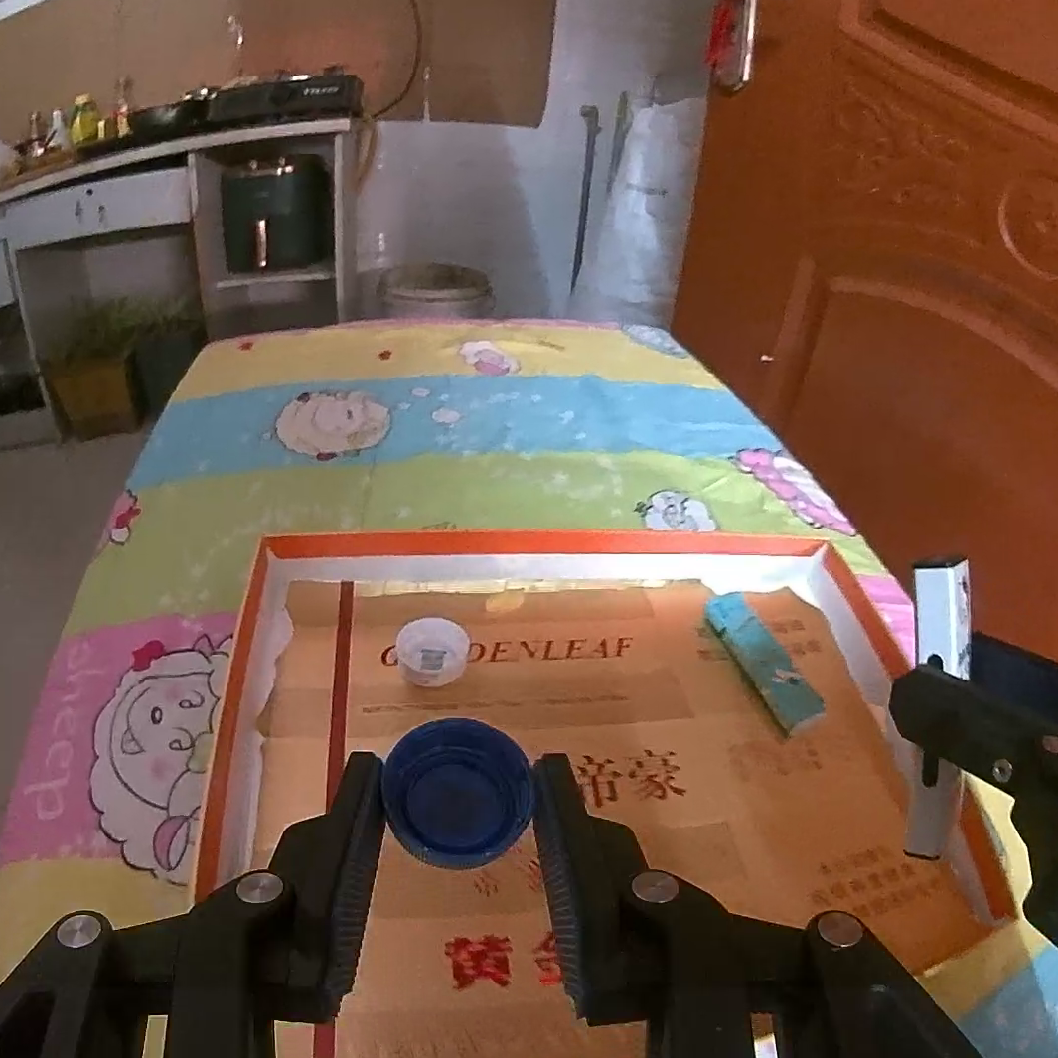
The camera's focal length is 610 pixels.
Please tell me the depth of the blue bottle cap at (460, 794) as seen from the camera. Roughly is fine.
115 mm.
Please tell me the depth of the white cap at (432, 646) as seen from the camera. Roughly is fine.
259 mm.
Please tell me the depth of the colourful cartoon cloth as seen from the camera. Roughly is fine.
421 mm.
Please tell me the depth of the shallow orange-rimmed box as seen from the camera. Roughly is fine.
306 mm.
Before I do anything, I need to know how wide the white cap at (432, 646) is. Roughly is fine.
It measures about 30 mm.
Roughly how far is the shallow orange-rimmed box at (802, 565) from the blue bottle cap at (460, 794) in the actual scene? Roughly is fine.
roughly 276 mm
